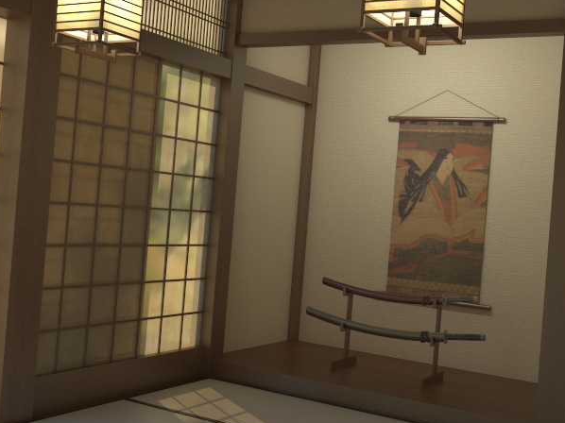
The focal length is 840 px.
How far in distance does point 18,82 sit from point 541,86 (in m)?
4.02

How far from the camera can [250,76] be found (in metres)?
6.45

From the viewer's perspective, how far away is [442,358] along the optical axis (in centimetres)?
686

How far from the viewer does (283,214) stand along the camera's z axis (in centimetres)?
723

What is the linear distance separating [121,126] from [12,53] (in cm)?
98

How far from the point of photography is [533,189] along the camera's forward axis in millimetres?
6567

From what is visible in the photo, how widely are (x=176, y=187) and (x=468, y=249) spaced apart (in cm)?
244

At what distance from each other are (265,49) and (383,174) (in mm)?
1455

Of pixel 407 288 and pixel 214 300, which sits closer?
pixel 214 300

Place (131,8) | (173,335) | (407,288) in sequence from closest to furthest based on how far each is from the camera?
1. (131,8)
2. (173,335)
3. (407,288)

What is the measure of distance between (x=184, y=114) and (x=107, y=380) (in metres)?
1.90

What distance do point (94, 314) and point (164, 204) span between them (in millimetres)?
961

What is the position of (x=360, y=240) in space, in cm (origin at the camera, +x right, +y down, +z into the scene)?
(66, 24, 722)

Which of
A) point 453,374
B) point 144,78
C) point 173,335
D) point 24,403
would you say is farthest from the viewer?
point 453,374

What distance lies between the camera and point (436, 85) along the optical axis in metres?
6.95

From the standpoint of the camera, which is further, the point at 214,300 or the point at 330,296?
the point at 330,296

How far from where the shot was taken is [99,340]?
5243 mm

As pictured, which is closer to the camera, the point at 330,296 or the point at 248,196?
the point at 248,196

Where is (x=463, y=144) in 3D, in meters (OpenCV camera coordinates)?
(1.44, -0.53, 6.81)

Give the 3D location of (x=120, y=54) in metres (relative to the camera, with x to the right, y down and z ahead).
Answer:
(-0.59, -0.57, 3.00)

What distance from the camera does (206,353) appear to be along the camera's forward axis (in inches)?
245

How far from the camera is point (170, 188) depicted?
579cm

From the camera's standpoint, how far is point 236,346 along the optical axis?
6693 millimetres
